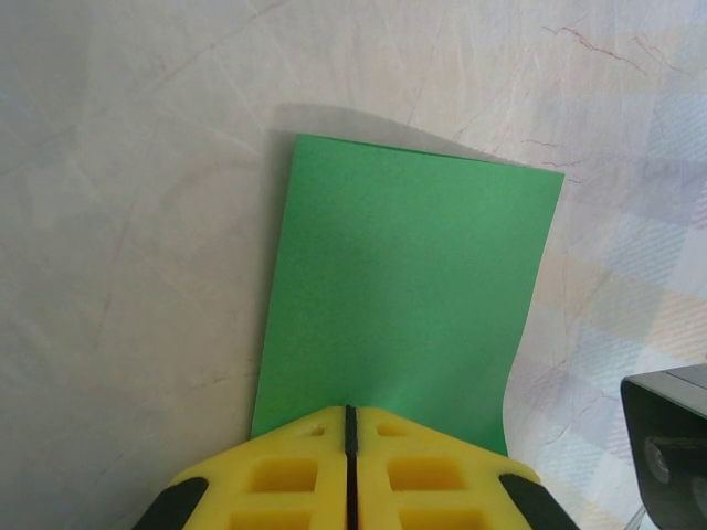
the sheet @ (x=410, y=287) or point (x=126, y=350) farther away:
The sheet @ (x=410, y=287)
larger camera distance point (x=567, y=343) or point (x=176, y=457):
Point (x=567, y=343)
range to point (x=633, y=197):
174 mm
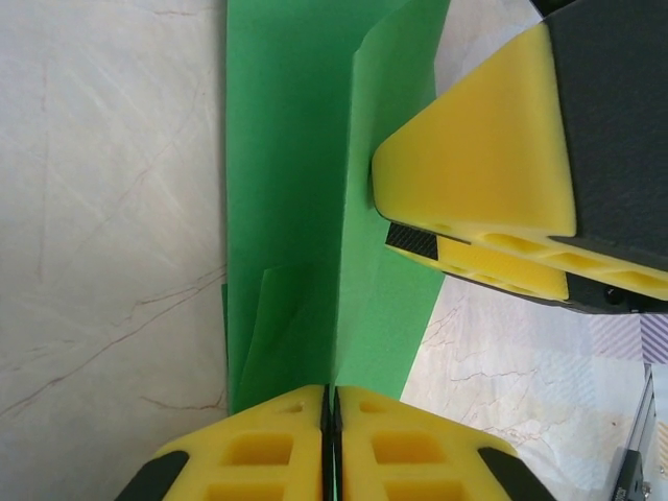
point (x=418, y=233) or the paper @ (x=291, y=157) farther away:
Point (x=418, y=233)
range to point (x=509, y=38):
227 mm
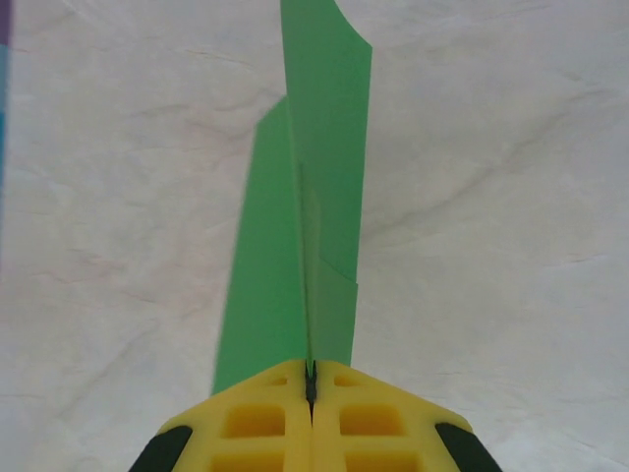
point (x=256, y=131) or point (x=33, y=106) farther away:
Point (x=33, y=106)
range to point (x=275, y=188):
302 mm
